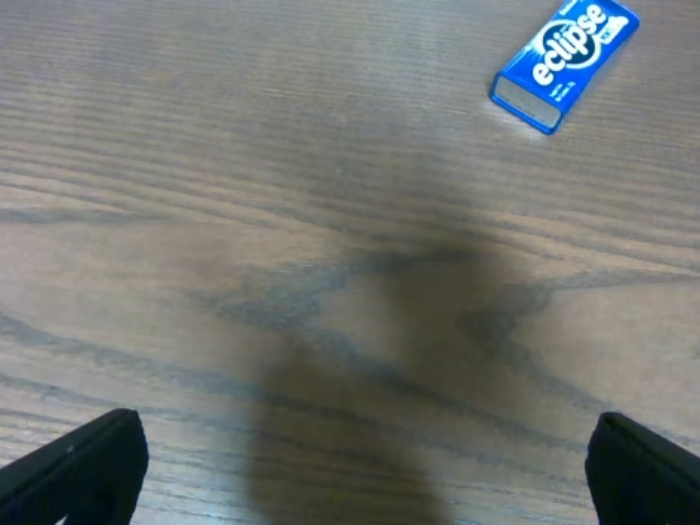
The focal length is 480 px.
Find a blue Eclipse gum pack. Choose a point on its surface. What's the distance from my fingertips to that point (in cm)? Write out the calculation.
Where the fingertips would meet: at (359, 437), depth ≈ 9.5 cm
Blue Eclipse gum pack: at (539, 86), depth ≈ 22.6 cm
Forward = object depth - fingertip depth = 22.6 - 9.5 = 13.1 cm
Right of the fingertips ≈ 8.4 cm
Down from the fingertips ≈ -12.0 cm
Distance = √(forward² + right² + down²) = √(13.1² + 8.4² + (-12.0)²) = 19.7 cm
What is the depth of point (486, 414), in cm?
19.2
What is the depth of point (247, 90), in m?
0.251
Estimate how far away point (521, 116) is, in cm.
24.1
